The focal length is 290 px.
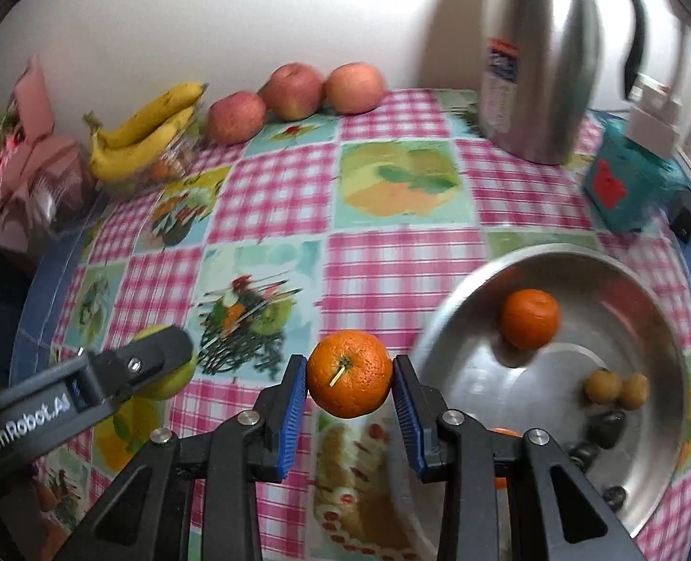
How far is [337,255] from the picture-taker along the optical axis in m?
0.227

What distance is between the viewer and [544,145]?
22.1 centimetres

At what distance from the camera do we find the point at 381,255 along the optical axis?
22.0 centimetres

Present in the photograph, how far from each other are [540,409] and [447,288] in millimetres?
109

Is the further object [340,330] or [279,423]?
[340,330]

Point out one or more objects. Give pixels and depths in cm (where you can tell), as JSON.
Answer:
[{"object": "teal box", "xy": [629, 185]}, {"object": "metal bowl", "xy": [462, 304], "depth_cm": 15.8}, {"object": "steel kettle", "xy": [543, 56]}, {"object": "green fruit", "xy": [172, 380], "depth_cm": 11.3}]

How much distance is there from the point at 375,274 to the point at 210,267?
0.493 feet

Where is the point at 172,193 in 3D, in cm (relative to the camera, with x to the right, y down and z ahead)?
(-22.7, -11.6, 32.4)

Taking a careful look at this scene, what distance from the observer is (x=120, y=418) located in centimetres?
19.3

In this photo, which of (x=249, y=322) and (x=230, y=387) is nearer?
(x=230, y=387)

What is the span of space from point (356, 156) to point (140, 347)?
256 mm

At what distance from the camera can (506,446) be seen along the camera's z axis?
0.065m

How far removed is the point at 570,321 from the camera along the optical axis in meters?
0.165

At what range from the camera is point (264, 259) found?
0.240 meters

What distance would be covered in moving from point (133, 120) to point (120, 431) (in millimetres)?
395

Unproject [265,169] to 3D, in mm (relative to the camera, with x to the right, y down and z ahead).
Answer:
(-87, -121, 295)

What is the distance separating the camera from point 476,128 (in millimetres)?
280

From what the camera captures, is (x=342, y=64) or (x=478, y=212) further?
(x=342, y=64)
